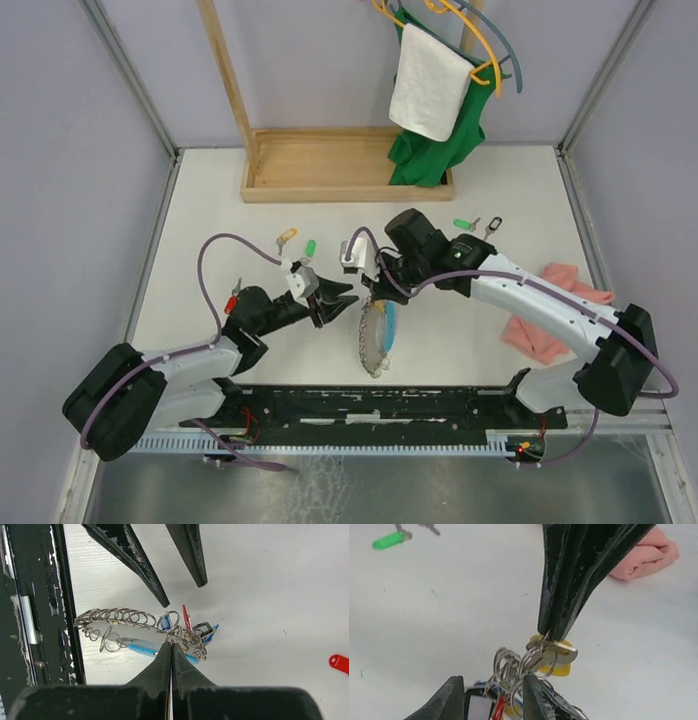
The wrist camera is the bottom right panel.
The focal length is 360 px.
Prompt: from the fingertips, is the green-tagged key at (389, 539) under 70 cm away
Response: Yes

